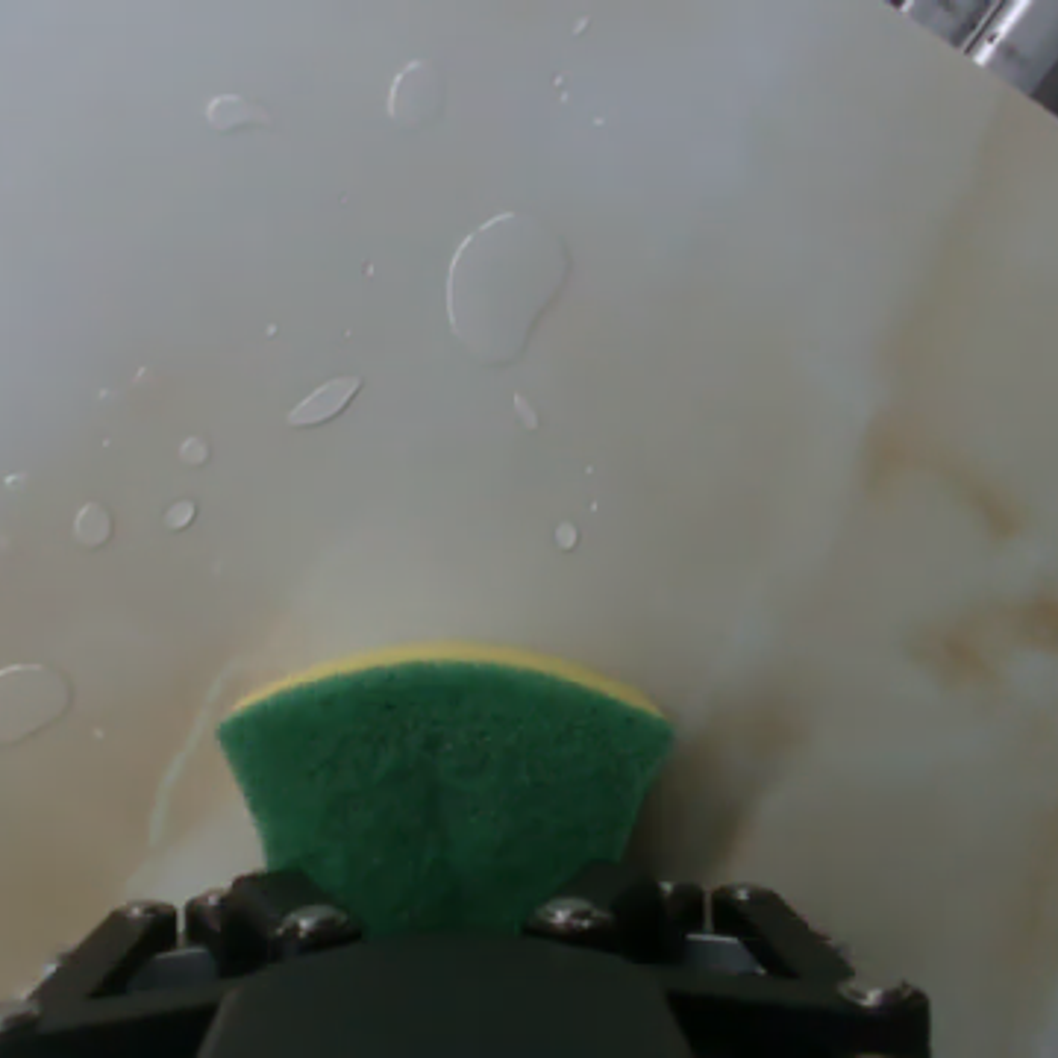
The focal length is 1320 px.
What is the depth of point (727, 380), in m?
0.263
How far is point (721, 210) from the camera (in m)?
0.261
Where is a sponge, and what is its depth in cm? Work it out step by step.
Location: (445, 762)
Edges: (245, 797), (650, 779)
Size in pixels = √((650 - 245)² + (797 - 779)²) = 405 px
Actual size ≈ 5.7 cm
Depth = focal length · actual size / size in pixels = 1320 · 5.7 / 405 = 18.6 cm
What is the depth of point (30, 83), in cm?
25.6
